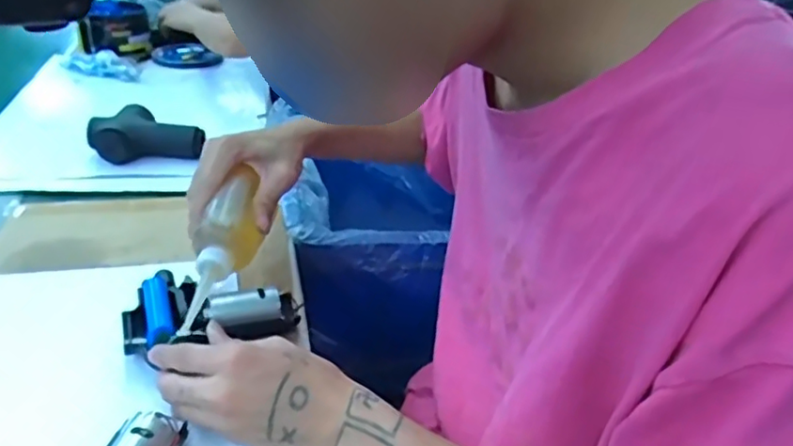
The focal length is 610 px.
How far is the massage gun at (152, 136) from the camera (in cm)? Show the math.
Endpoints: (87, 139), (203, 130)
Actual span ≈ 15.3 cm
Apparent span = √((203 - 87)² + (139 - 130)²) = 116 px
Distance = focal length × actual span / apparent span = 610 × 15.3 / 116 = 80.5 cm
